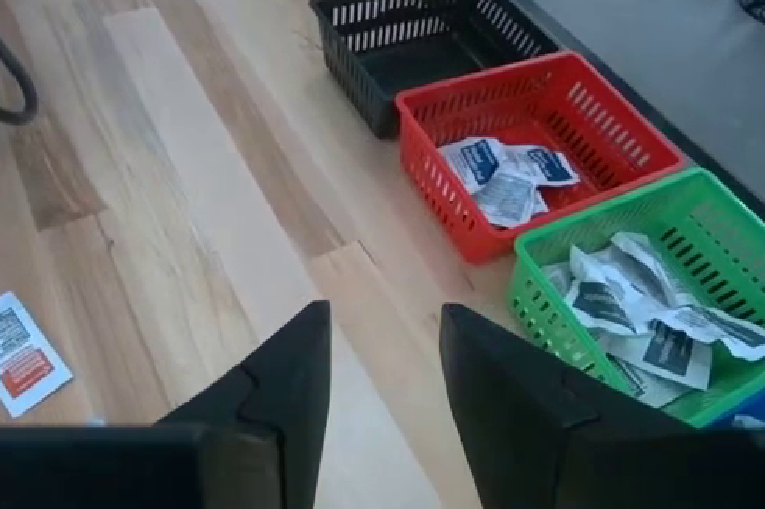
Query: does moving the green bin at (x=650, y=304) to the black bin at (x=424, y=31) mean bringing it closer to the camera or farther from the camera? Answer in JSON.
Result: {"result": "farther"}
Query: so is the red bin at (x=533, y=134) more than 20 cm from the fingertips in a straight line or what? Answer in JSON.
Result: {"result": true}
Query: If the robot picked up the black bin at (x=424, y=31) and carried it over to the red bin at (x=533, y=134), would it move up or down in the image? Answer in JSON.
Result: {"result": "down"}
Query: vertically in the picture, does the green bin at (x=650, y=304) go down or up to reach the black bin at (x=424, y=31)? Answer in JSON.
Result: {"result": "up"}
